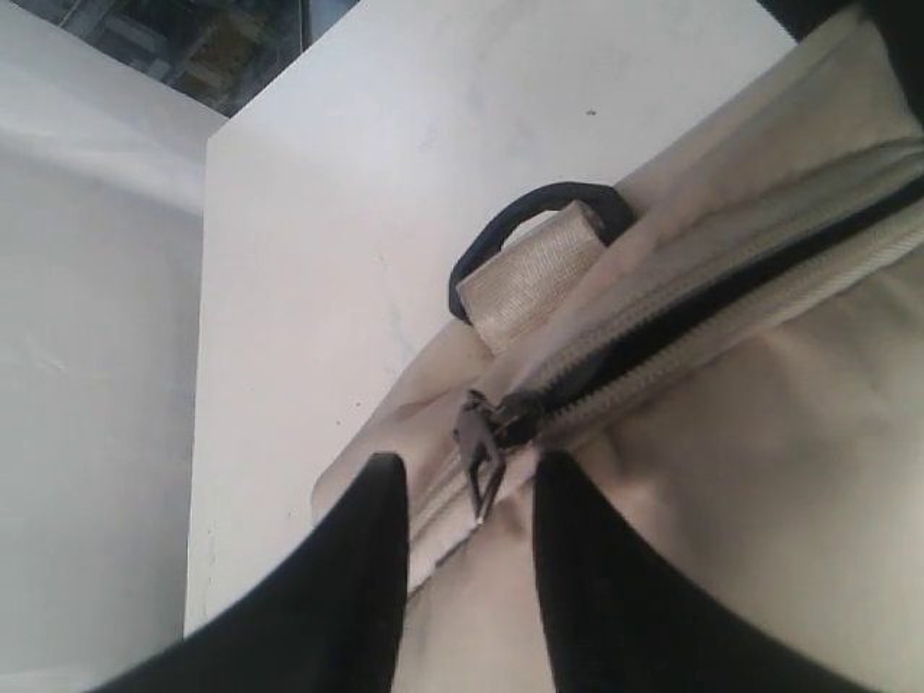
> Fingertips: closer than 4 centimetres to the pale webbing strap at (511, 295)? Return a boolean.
false
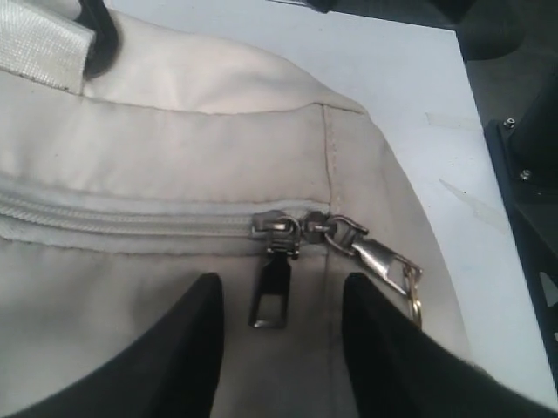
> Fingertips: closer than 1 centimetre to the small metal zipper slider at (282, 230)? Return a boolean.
false
